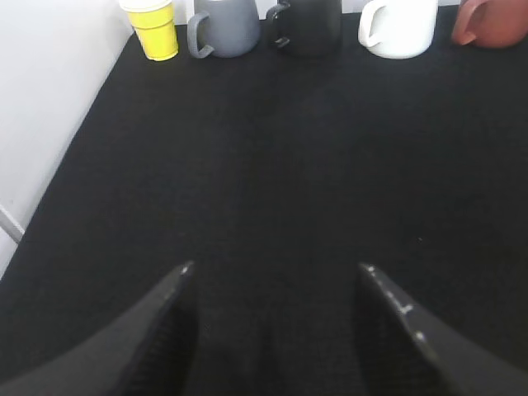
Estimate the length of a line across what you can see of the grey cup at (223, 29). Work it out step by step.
Actual size ≈ 10.2 cm
Edges: (187, 29), (260, 29)
Apparent size = 260 − 187 = 73 px
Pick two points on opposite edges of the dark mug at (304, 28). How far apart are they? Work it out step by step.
Actual size ≈ 9.6 cm
Edges: (267, 28), (341, 28)
Apparent size = 341 − 267 = 74 px
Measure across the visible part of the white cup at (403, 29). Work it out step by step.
Actual size ≈ 9.0 cm
Edges: (359, 29), (433, 29)
Apparent size = 433 − 359 = 74 px
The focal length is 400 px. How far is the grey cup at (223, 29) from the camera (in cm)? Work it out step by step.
Distance = focal length × actual size / apparent size = 400 × 10.2 / 73 = 55.9 cm
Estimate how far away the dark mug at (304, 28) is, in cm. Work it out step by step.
Distance = focal length × actual size / apparent size = 400 × 9.6 / 74 = 51.9 cm
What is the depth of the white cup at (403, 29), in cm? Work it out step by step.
Distance = focal length × actual size / apparent size = 400 × 9.0 / 74 = 48.6 cm
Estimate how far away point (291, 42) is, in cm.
53.4
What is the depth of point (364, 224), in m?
0.340
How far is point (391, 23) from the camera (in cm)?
49.8
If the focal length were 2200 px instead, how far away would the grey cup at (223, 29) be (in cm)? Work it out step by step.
Distance = focal length × actual size / apparent size = 2200 × 10.2 / 73 = 307.4 cm
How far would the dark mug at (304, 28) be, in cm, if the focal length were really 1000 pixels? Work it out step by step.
Distance = focal length × actual size / apparent size = 1000 × 9.6 / 74 = 129.7 cm
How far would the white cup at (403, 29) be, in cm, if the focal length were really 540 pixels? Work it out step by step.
Distance = focal length × actual size / apparent size = 540 × 9.0 / 74 = 65.7 cm
